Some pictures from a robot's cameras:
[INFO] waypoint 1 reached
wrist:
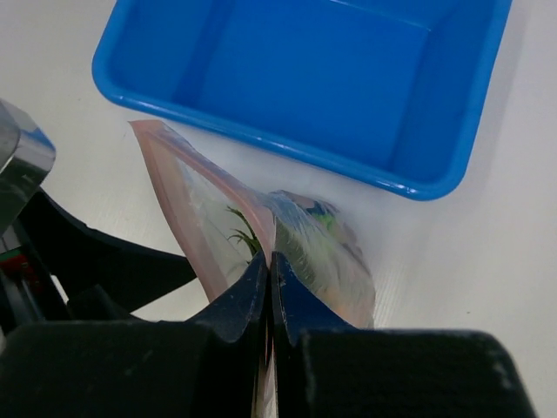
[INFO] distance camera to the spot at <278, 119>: 46.7 cm
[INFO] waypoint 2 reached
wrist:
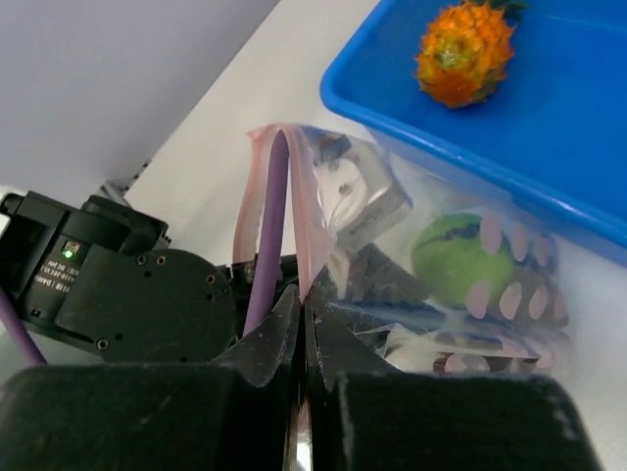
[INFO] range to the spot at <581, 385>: 33.5 cm
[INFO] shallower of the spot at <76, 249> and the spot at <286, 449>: The spot at <286, 449>
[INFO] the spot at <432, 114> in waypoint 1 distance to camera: 40.2 cm
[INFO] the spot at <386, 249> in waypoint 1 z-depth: 44.3 cm
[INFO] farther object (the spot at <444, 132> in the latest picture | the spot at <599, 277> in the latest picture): The spot at <444, 132> in the latest picture
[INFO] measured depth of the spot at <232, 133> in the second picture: 66.1 cm
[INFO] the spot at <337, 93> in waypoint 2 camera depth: 42.7 cm
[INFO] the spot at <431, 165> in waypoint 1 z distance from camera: 36.4 cm
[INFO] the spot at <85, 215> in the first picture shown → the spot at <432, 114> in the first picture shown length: 46.1 cm
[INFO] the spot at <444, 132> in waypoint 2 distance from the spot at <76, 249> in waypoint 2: 42.5 cm
